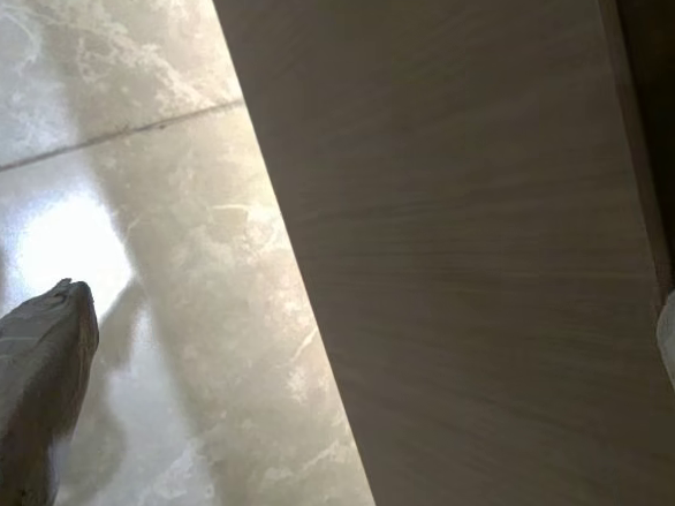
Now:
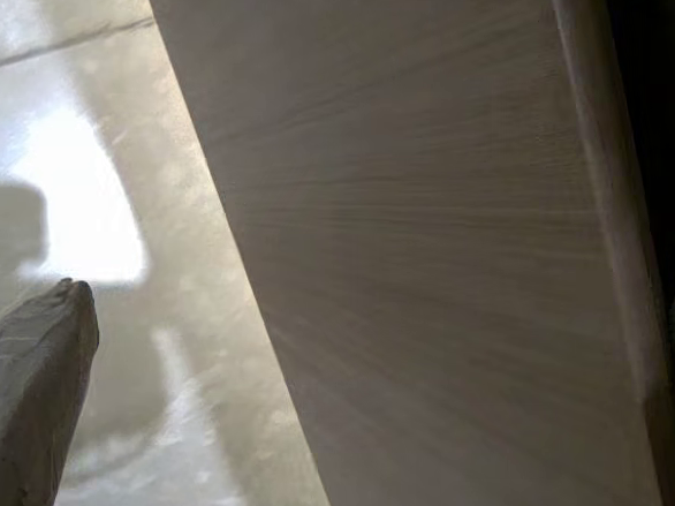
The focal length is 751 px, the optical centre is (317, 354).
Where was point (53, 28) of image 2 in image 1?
[79, 129]
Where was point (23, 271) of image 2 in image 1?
hidden
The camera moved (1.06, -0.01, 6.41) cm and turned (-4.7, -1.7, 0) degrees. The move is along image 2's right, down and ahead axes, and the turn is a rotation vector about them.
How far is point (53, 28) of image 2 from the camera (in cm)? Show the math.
In image 1: (79, 129)
Lens distortion: small
Without the rotation = (79, 129) rotated by (4.7, 1.7, 0) degrees = (97, 62)
Parallax in x = 97 - 53 = 44 px
Pixels from centre = 97 - 317 = -220 px
Depth = (focal length * move right - pixels from centre * move ahead) / parallax = (751 * 1.06 - (-220) * 6.41) / 44 = (796.06 - (-1410.2)) / 44 = 2206.26 / 44 = 50.1 cm
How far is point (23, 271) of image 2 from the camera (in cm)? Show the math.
In image 1: hidden, so can't triangulate
Estimated depth: about 52.4 cm
